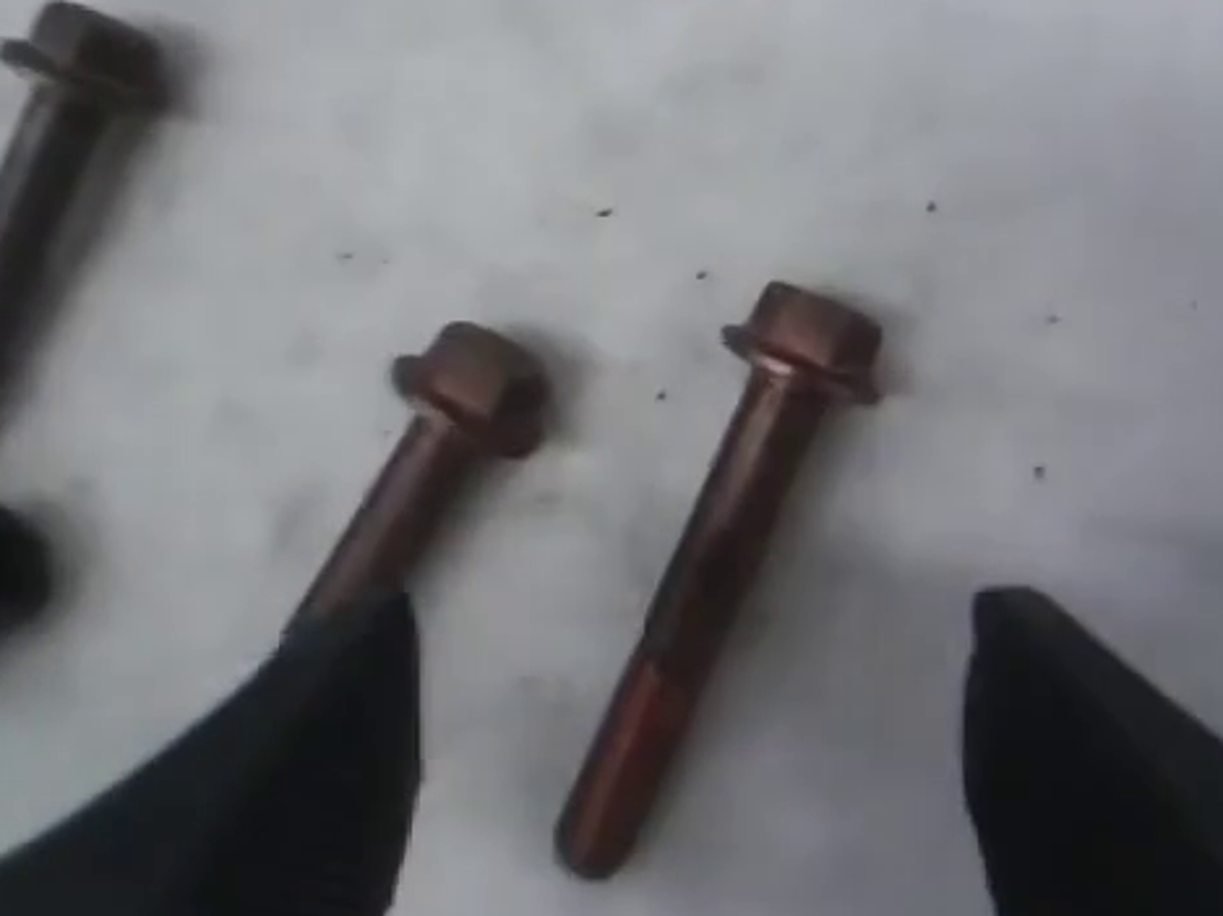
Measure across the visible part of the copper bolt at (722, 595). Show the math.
Actual span ≈ 7.0 cm
Opposite edges: (647, 818), (823, 296)
Apparent span = √((823 − 647)² + (818 − 296)²) = 551 px
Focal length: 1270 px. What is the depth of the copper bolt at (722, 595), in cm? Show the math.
Depth = focal length × actual span / apparent span = 1270 × 7.0 / 551 = 16.1 cm
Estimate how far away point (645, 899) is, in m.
0.162
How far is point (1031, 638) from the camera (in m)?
0.104
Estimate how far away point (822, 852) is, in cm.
15.9
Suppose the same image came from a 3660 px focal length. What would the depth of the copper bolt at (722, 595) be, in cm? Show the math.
Depth = focal length × actual span / apparent span = 3660 × 7.0 / 551 = 46.5 cm
